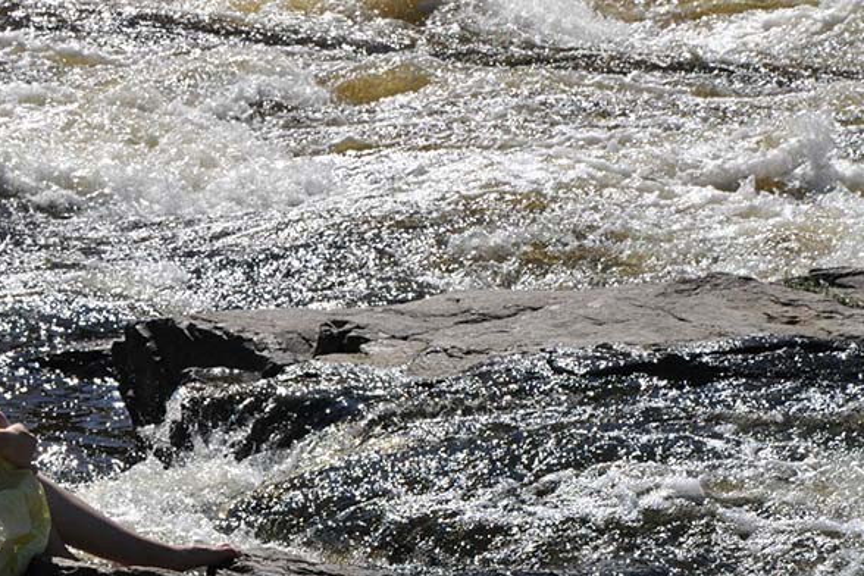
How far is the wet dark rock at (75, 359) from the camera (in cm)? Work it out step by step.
Edges: (37, 361), (111, 359)
Actual size ≈ 36.6 cm
Size in pixels = √((111 - 37)² + (361 - 359)²) = 74 px
Focal length ≈ 4070 px
Distance from the camera = focal length × actual size / size in pixels = 4070 × 36.6 / 74 = 2013.0 cm
